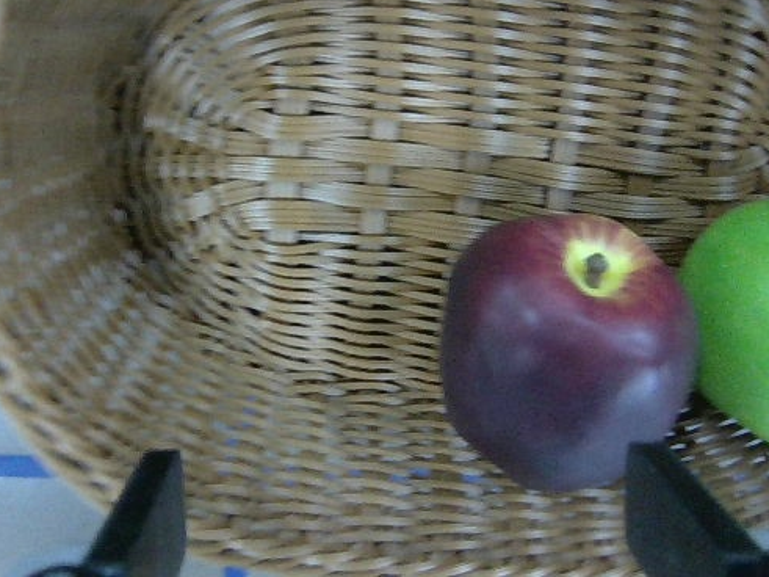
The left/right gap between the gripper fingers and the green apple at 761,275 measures 5 inches to the right.
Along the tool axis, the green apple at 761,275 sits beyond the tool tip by 3 inches.
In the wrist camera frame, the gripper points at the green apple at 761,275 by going up.
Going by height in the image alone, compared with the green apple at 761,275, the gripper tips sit lower.
